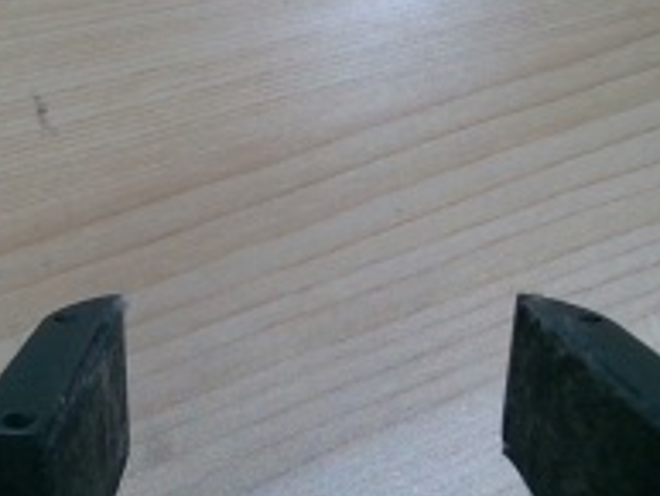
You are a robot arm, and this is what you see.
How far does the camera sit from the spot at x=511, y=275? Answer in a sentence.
In this image, the depth of the spot at x=511, y=275 is roughly 7.0 inches.
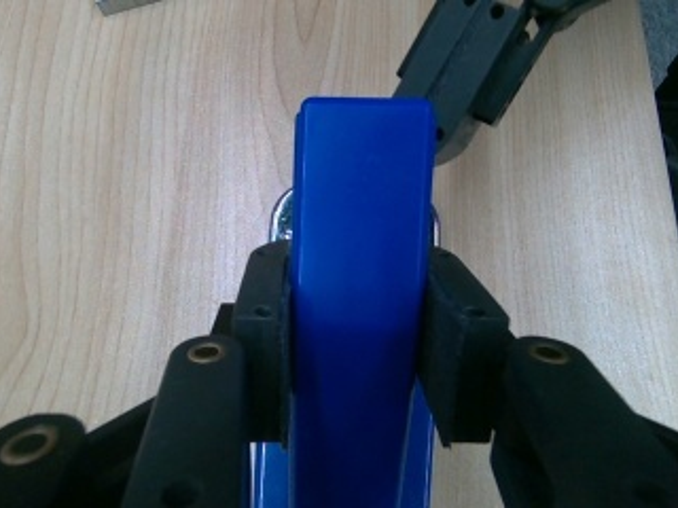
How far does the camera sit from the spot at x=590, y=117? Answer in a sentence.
In this image, the depth of the spot at x=590, y=117 is roughly 7.0 inches.
